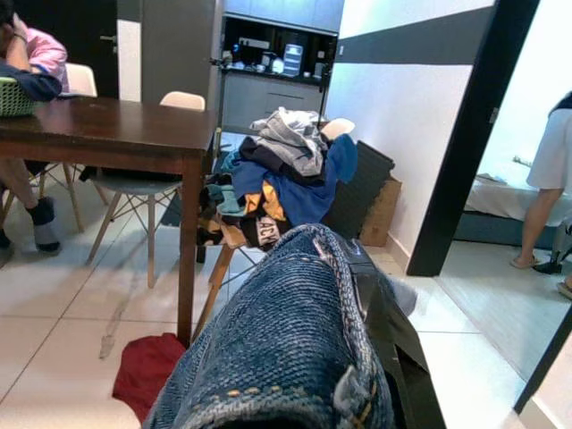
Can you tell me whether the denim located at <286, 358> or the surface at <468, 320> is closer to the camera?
The denim located at <286, 358> is in front.
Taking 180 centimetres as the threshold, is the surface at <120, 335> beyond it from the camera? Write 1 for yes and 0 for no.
0
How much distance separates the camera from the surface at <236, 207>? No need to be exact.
Roughly 100 centimetres from the viewpoint.
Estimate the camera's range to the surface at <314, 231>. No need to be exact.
It's about 9 centimetres away.
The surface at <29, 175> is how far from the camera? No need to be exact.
Close to 137 centimetres.
